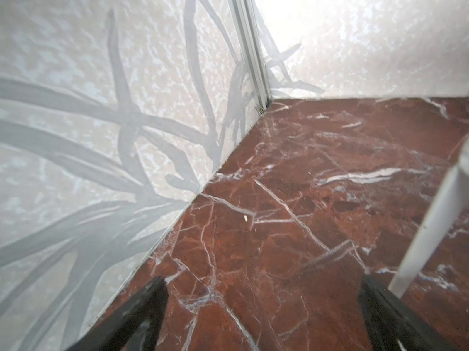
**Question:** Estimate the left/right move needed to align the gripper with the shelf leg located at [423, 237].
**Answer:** 2.5 inches right.

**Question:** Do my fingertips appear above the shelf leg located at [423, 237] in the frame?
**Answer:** No.

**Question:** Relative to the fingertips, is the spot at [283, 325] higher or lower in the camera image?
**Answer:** Lower.

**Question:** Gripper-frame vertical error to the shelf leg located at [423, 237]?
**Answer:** 1.3 inches up.

